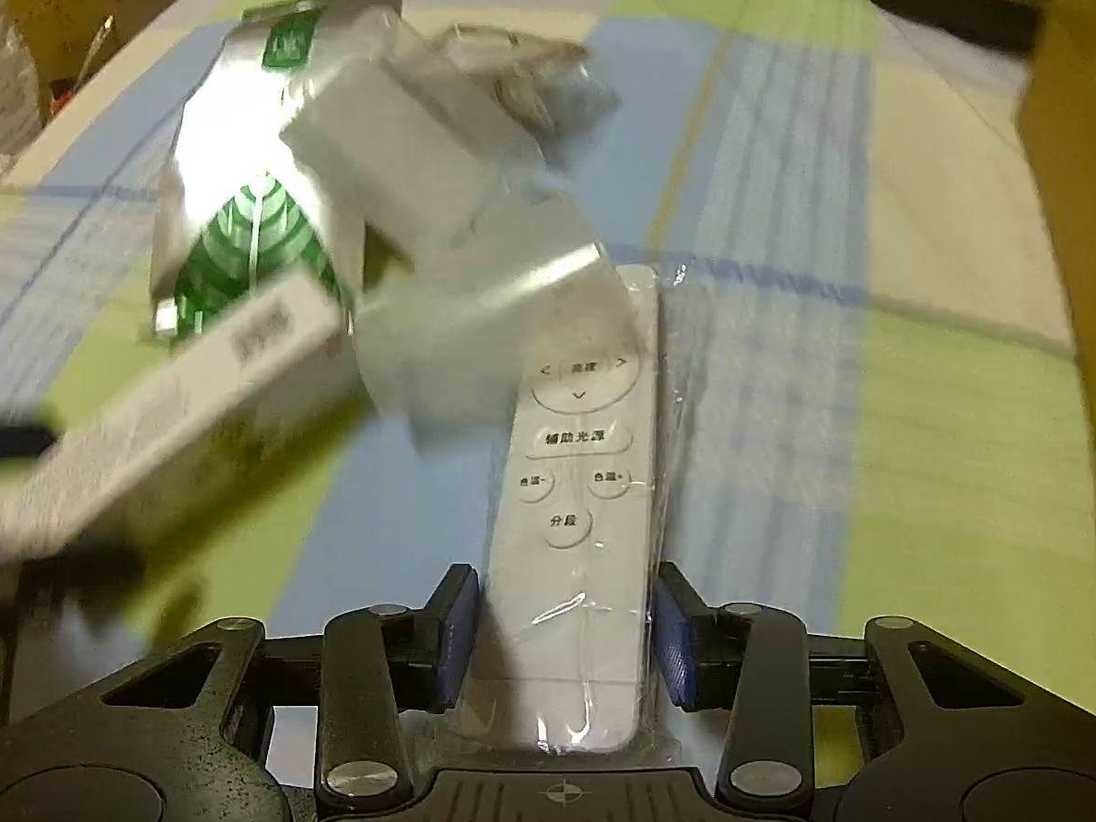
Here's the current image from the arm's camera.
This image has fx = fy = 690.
To place the white remote at the white carton at pixel x=198, y=428, the robot would have to move it horizontally to the left in the image.
Considering only the image's vertical axis, the way the white remote lies from the white carton at pixel x=198, y=428 is down.
